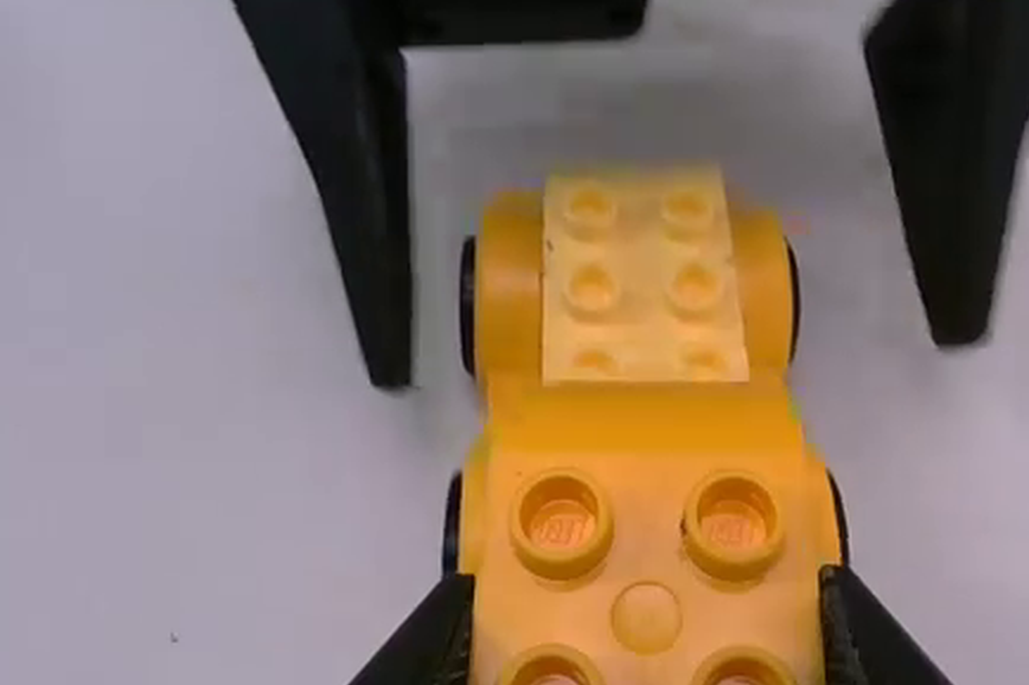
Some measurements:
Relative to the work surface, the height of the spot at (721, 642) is 3.0 inches.
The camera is 6.3 inches above the work surface.
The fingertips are 2.5 inches off the work surface.
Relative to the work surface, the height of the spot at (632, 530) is 3.0 inches.
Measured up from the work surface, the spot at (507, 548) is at 3.0 inches.
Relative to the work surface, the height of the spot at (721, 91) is 0.0 inches.
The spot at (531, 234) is 1.4 inches above the work surface.
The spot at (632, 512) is 3.0 inches above the work surface.
